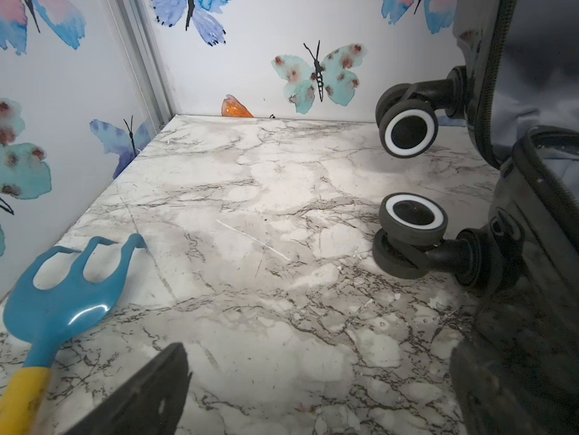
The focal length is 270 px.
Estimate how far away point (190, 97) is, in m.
0.452
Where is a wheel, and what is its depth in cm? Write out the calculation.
Position in the image: (410, 121)
Edges: (379, 133), (437, 123)
Apparent size = sqrt((437 - 379)^2 + (133 - 123)^2) = 59 px
Physical size ≈ 5.3 cm
Distance = focal length * physical size / apparent size = 270 * 5.3 / 59 = 24.3 cm
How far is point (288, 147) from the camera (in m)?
0.369
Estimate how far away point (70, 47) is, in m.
0.314
